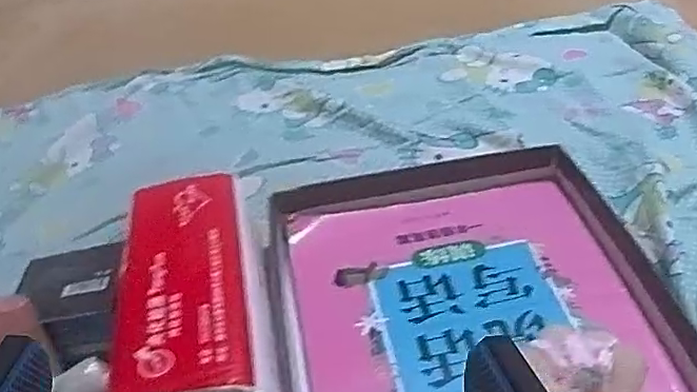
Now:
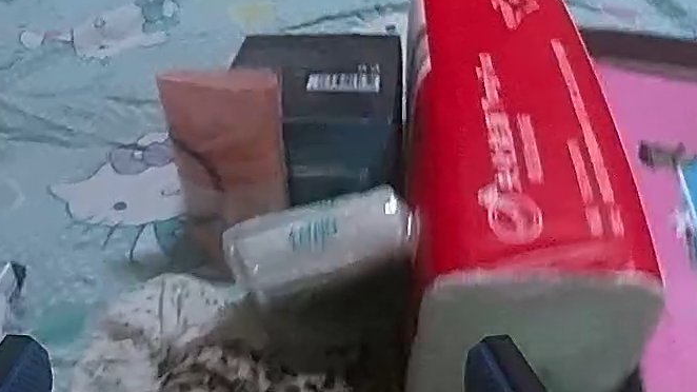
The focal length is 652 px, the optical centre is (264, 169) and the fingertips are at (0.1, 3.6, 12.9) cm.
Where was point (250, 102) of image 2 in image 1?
[15, 317]
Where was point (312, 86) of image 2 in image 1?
[65, 294]
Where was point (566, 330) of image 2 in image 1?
out of view
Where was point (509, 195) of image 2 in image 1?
[154, 350]
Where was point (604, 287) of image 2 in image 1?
out of view
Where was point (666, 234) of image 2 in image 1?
[348, 338]
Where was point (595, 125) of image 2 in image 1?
[227, 287]
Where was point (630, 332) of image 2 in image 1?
out of view
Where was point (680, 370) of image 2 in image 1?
out of view
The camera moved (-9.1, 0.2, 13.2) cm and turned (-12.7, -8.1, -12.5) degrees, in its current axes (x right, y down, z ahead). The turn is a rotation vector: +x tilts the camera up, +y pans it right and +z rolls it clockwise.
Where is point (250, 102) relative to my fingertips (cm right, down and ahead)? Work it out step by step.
Match in image 1: (15, 317)
Lens distortion: too large to triangulate
Estimated depth ~ 23.1 cm
Right of the camera = (x - centre x) * depth / focal length = (250 - 264) * 23.1 / 652 = -0.5 cm
Down from the camera = (y - centre y) * depth / focal length = (102 - 169) * 23.1 / 652 = -2.4 cm
From the fingertips = (right, down, depth) - fingertips = (-0.5, -2.4, 23.1) - (0.1, 3.6, 12.9) = (-0.6, -6.0, 10.2) cm
If I closed now, would that point be between the fingertips? no
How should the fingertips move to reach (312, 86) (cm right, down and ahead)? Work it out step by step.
Match in image 1: (65, 294)
Lens distortion: too large to triangulate
Estimated depth ~ 27.1 cm
Right of the camera = (x - centre x) * depth / focal length = (312 - 264) * 27.1 / 652 = 2.0 cm
Down from the camera = (y - centre y) * depth / focal length = (86 - 169) * 27.1 / 652 = -3.4 cm
From the fingertips = (right, down, depth) - fingertips = (2.0, -3.4, 27.1) - (0.1, 3.6, 12.9) = (1.9, -7.0, 14.2) cm
If I closed now, would that point be between the fingertips? no
